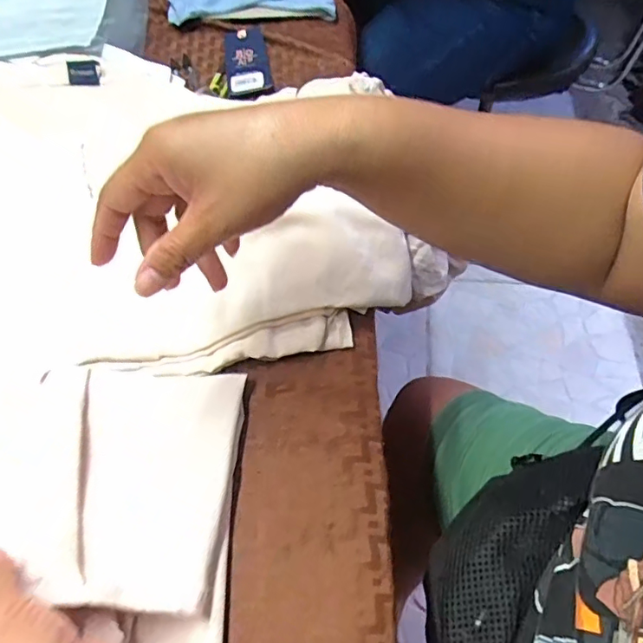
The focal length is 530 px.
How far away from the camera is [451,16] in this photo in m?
0.81

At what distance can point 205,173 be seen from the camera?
237mm

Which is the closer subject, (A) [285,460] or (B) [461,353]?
(A) [285,460]

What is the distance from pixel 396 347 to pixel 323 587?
85.1 centimetres

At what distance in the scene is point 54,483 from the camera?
294mm

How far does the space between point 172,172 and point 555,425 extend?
1.397ft

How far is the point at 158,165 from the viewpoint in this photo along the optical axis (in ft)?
0.80

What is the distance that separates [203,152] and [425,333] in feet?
3.09

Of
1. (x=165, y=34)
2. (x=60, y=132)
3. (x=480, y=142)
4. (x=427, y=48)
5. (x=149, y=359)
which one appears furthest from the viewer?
(x=427, y=48)

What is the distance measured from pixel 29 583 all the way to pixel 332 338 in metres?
0.22

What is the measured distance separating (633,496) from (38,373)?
1.098 feet

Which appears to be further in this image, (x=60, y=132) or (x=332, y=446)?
(x=60, y=132)

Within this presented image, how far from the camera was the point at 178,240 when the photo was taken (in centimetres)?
25.2

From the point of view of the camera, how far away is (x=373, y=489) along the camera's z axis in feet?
1.04

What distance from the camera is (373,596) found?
286 mm

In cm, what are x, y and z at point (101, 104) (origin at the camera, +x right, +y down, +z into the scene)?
(-19.4, -19.2, 46.8)

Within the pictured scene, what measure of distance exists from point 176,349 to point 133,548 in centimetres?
13.1

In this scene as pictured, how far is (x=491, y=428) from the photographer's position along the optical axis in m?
0.51

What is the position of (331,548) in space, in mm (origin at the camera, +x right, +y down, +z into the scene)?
(6, 129, 299)

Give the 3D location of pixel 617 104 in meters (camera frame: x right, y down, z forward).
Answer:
(0.887, -0.651, 1.587)

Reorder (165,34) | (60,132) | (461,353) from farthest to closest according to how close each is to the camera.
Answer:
1. (461,353)
2. (165,34)
3. (60,132)

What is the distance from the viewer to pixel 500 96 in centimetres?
94.0

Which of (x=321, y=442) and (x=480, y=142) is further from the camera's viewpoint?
(x=321, y=442)
